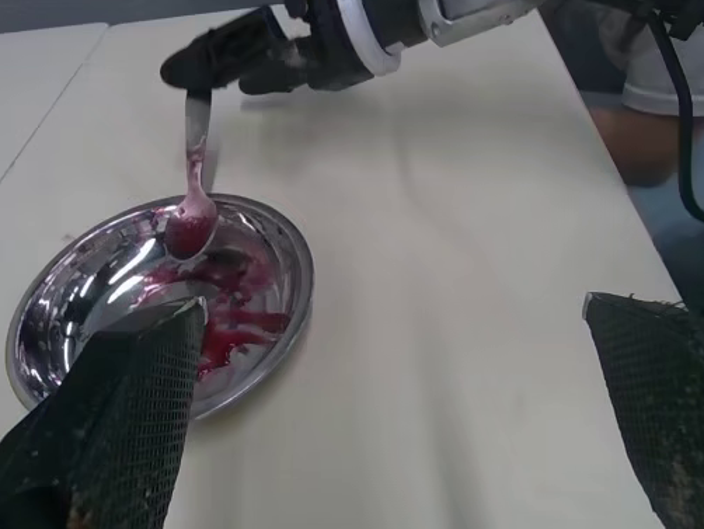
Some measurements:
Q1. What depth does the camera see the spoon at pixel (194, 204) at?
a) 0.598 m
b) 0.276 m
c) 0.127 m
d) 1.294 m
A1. b) 0.276 m

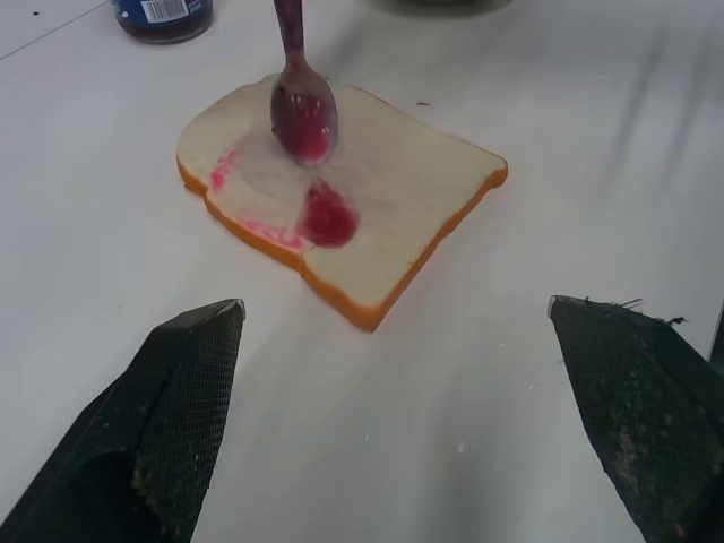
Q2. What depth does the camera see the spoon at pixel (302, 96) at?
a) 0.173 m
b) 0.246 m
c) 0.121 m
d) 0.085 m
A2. a) 0.173 m

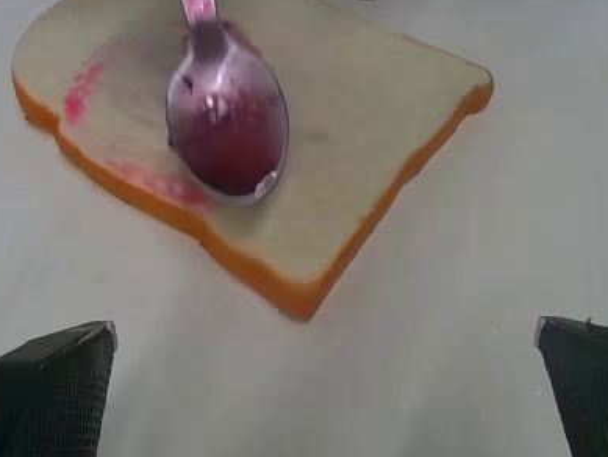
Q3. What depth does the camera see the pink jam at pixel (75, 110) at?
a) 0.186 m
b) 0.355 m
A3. a) 0.186 m

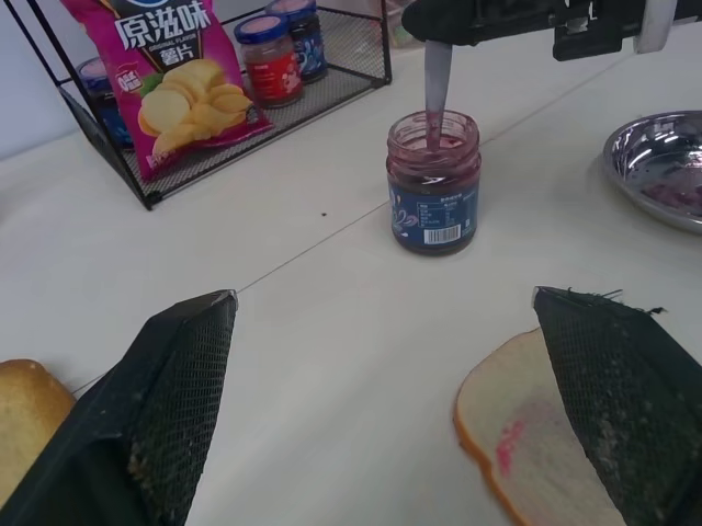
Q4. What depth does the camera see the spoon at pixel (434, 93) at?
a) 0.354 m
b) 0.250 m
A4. b) 0.250 m

